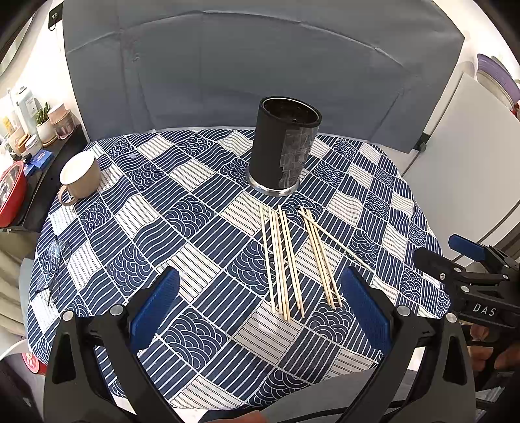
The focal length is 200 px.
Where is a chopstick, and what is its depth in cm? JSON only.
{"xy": [268, 266], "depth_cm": 30.6}
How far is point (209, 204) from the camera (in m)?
0.363
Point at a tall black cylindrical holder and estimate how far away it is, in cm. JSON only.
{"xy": [288, 124], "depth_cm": 27.3}
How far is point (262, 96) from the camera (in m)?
0.449
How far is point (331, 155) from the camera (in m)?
0.519
